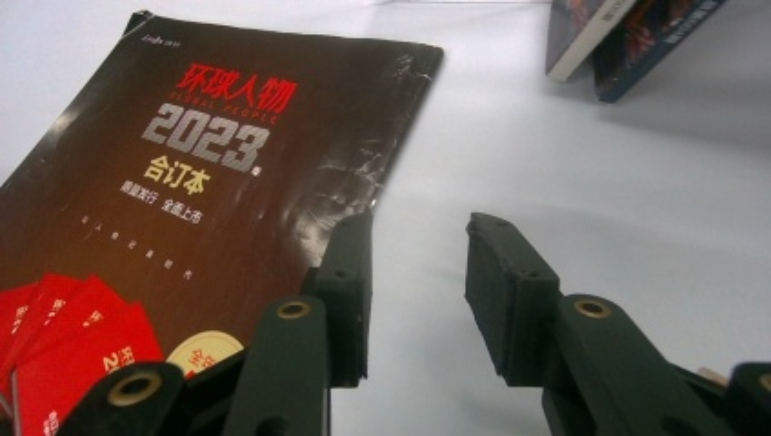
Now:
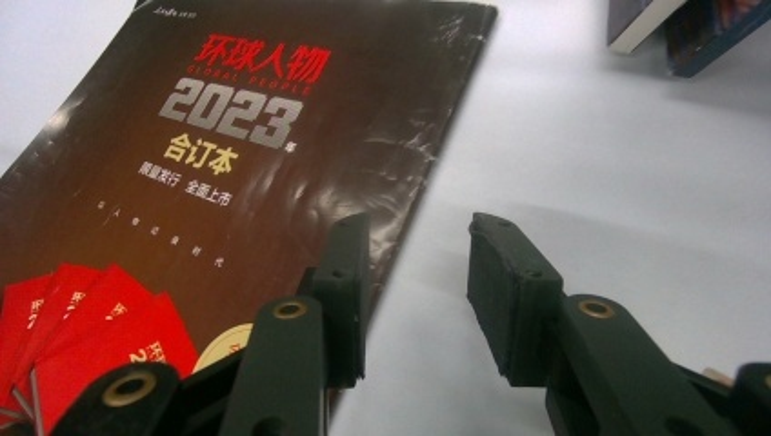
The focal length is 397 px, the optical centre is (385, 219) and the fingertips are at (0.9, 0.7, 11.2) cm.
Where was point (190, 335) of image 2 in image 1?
[158, 341]
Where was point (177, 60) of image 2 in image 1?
[160, 86]
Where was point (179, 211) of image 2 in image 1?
[154, 227]
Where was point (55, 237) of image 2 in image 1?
[41, 249]
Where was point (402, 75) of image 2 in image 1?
[356, 108]
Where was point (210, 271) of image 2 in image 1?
[179, 283]
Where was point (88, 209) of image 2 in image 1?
[73, 223]
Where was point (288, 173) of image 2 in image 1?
[253, 195]
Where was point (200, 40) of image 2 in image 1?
[183, 69]
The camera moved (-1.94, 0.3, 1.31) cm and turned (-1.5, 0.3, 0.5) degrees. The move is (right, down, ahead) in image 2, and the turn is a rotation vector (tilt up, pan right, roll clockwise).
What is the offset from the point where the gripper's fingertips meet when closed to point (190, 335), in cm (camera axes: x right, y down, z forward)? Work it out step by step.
Match in image 1: (158, 341)
Lens distortion: small
Without the rotation = (158, 341) rotated by (1.5, -0.3, -0.5) degrees = (158, 332)
Parallax in x = 158 − 190 = -32 px
Pixels from centre = 158 − 385 = -227 px
Depth = (focal length × move right − pixels from centre × move ahead) / parallax = (397 × (-1.94) − (-227) × 1.31) / (-32) = (-770.18 − (-297.37)) / (-32) = -472.81 / (-32) = 14.8 cm
Right of the camera ≈ -7.4 cm
Down from the camera ≈ 4.4 cm
From the fingertips = (right, down, depth) − fingertips = (-7.4, 4.4, 14.8) − (0.9, 0.7, 11.2) = (-8.3, 3.7, 3.6) cm
Between the fingers? no
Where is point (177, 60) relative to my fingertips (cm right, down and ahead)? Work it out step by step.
Match in image 1: (160, 86)
Lens distortion: small
Without the rotation = (160, 86) rotated by (1.5, -0.3, -0.5) degrees = (154, 76)
Parallax in x = 154 − 177 = -23 px
Pixels from centre = 154 − 385 = -231 px
Depth = (focal length × move right − pixels from centre × move ahead) / parallax = (397 × (-1.94) − (-231) × 1.31) / (-23) = (-770.18 − (-302.61)) / (-23) = -467.57 / (-23) = 20.3 cm
Right of the camera ≈ -10.8 cm
Down from the camera ≈ -8.2 cm
From the fingertips = (right, down, depth) − fingertips = (-10.8, -8.2, 20.3) − (0.9, 0.7, 11.2) = (-11.7, -8.9, 9.1) cm
Between the fingers? no
